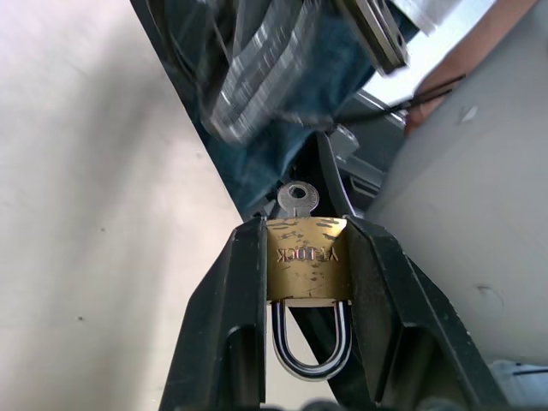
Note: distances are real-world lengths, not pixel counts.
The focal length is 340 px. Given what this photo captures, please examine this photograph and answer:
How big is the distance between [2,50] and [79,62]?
4.2 cm

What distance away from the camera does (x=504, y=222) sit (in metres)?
0.208

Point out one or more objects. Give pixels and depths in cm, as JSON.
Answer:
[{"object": "brass padlock", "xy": [306, 262], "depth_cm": 8.8}, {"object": "key", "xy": [298, 197], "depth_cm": 11.1}]

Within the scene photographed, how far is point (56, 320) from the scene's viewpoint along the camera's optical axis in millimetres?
134

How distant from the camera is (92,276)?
15.2 centimetres

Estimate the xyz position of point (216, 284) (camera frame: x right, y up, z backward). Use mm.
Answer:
(-12, -16, -69)

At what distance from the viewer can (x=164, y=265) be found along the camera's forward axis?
17.7 cm

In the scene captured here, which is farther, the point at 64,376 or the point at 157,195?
the point at 157,195

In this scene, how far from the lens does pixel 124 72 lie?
0.248 meters

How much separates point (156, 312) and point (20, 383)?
0.183 ft

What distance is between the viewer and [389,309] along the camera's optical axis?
62 millimetres

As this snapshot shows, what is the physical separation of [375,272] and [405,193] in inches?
8.74

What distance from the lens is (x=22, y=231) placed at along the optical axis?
145 millimetres

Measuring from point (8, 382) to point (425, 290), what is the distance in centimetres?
14.0

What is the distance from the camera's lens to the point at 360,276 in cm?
8.0

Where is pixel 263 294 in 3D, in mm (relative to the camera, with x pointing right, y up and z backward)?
(-2, -17, -66)

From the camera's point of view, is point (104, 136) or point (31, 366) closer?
point (31, 366)

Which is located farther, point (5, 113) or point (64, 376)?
point (5, 113)
